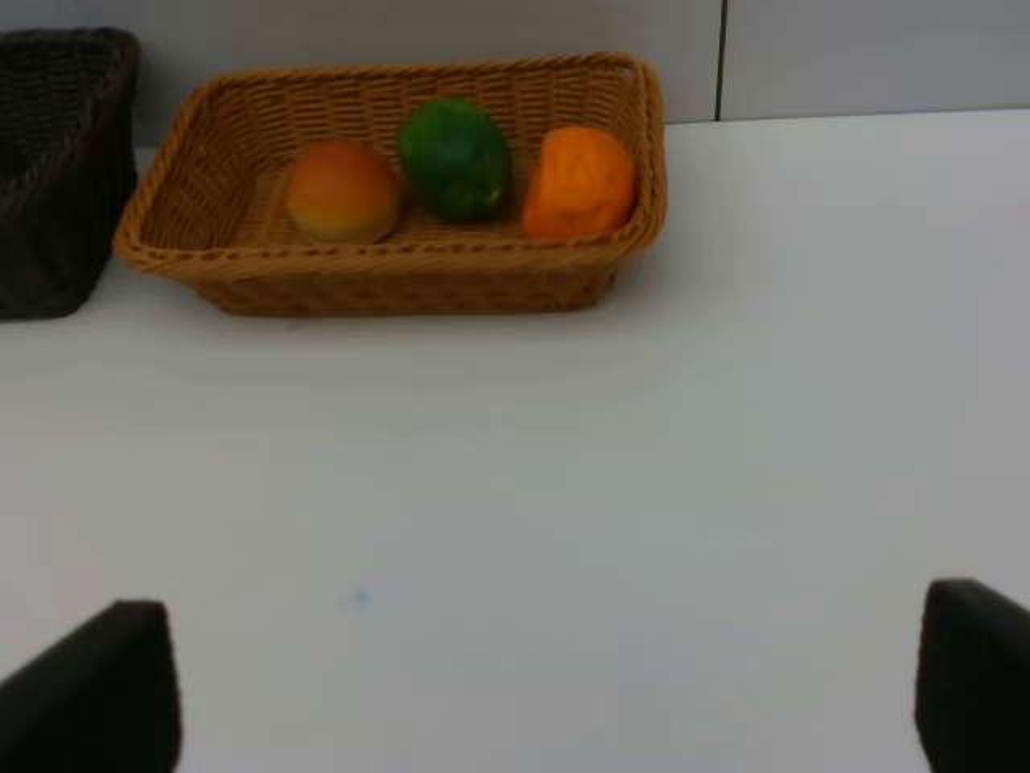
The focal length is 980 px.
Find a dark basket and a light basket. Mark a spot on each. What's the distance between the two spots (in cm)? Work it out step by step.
Dark basket: pixel (57, 179), depth ≈ 54.8 cm
Light basket: pixel (404, 274), depth ≈ 53.0 cm
Difference across the image ≈ 20.1 cm
Depth difference = 54.8 − 53.0 = 1.8 cm
Total distance = √(difference across the image² + depth difference²) = √(20.1² + 1.8²) = 20.2 cm
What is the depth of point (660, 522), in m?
0.47
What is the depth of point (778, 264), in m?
0.59
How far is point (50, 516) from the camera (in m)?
0.50
